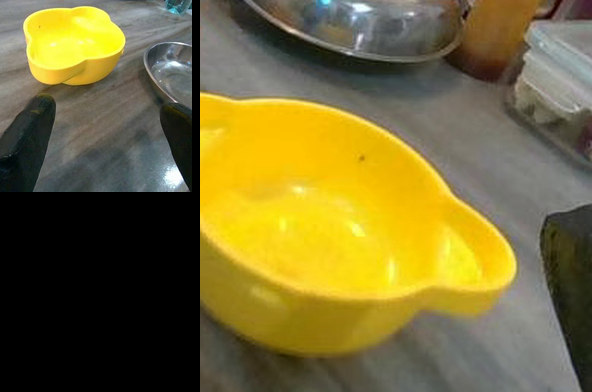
- Distance, the bowl @ (313, 220) to the surface at (483, 370), in cm? Just the number.
= 8.8
- Estimate the true distance between the surface at (461, 362) and the surface at (243, 171). (Unit: cm) Just the number.
= 11.2
- How far back from the lens is the bowl @ (313, 220), in cm? Just the number.
= 25.3
- As seen in the photo, which lies farther from the camera: the surface at (385, 310) or the surface at (461, 362)?
= surface at (461, 362)
- How far is the surface at (301, 217) away from the surface at (385, 310), in cm? Just the number.
= 8.3
- the camera and the surface at (301, 217) less than 10cm apart? True or false?
= false
